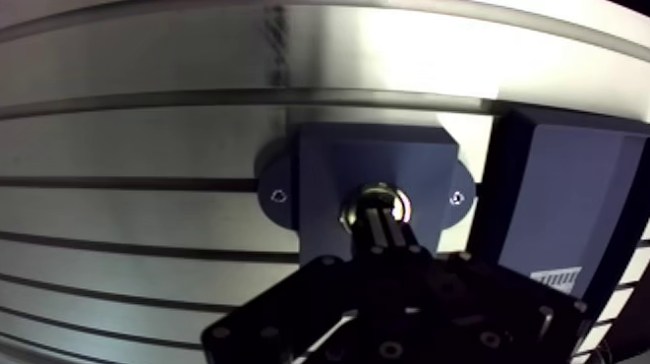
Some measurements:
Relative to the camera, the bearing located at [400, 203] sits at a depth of 0.177 meters.
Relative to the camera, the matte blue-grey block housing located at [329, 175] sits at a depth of 0.174 meters.
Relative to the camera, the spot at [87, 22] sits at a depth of 0.157 meters.
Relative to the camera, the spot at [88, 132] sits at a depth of 0.184 meters.
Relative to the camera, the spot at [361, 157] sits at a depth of 0.170 meters.
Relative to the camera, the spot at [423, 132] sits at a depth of 0.179 meters.
